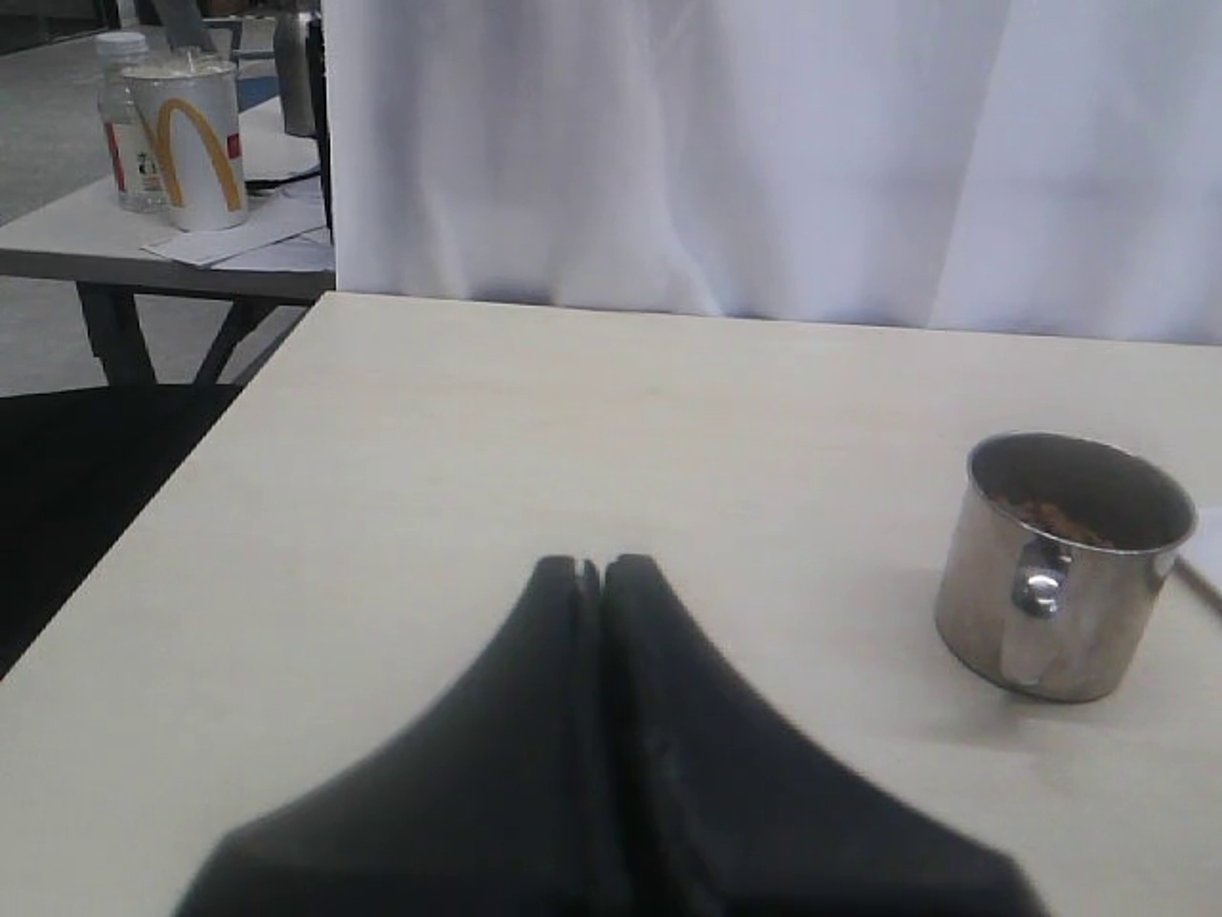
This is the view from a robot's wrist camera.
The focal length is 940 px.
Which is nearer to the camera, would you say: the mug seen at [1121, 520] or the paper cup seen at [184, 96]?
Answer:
The mug.
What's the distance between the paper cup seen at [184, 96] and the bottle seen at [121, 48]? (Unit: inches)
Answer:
5.9 inches.
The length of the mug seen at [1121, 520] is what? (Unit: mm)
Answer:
108 millimeters.
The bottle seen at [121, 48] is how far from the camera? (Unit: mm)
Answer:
881 millimeters.
